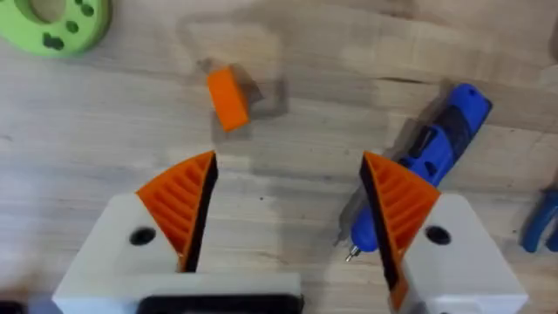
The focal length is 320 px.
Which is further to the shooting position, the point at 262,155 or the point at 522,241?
the point at 522,241

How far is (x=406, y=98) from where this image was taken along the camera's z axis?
33.7 cm

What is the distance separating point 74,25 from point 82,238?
0.22 metres

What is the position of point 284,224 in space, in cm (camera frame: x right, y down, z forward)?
(0.2, 8.3, 36.9)

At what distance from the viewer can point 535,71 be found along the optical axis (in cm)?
34.4

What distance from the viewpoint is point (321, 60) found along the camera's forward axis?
0.31 m

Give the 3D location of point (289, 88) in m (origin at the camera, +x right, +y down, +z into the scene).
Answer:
(0.007, -0.064, 0.319)

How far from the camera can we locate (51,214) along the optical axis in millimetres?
333

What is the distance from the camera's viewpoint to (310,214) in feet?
1.21

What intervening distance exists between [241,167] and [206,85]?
92 millimetres

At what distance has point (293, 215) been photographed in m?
0.37

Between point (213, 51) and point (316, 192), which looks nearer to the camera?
point (213, 51)

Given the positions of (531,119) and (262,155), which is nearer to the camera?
(262,155)

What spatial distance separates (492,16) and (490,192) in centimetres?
20.2

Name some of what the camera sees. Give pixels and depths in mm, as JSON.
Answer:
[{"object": "blue screwdriver", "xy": [440, 152], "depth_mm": 320}]

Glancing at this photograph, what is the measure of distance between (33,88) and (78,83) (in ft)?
0.13

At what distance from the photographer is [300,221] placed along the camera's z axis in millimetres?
369

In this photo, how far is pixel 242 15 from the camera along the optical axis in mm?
293
